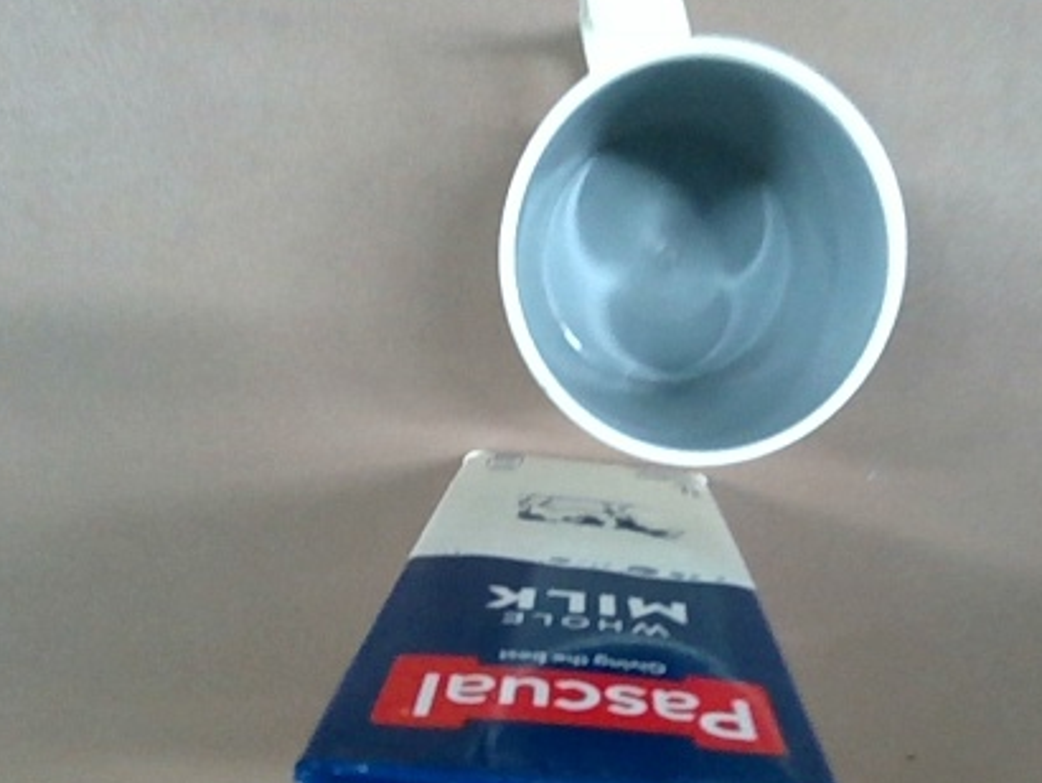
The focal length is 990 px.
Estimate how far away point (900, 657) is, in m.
0.322
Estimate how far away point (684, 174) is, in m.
0.279
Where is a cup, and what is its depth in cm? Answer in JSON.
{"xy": [707, 230], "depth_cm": 28.4}
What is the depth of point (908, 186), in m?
0.286
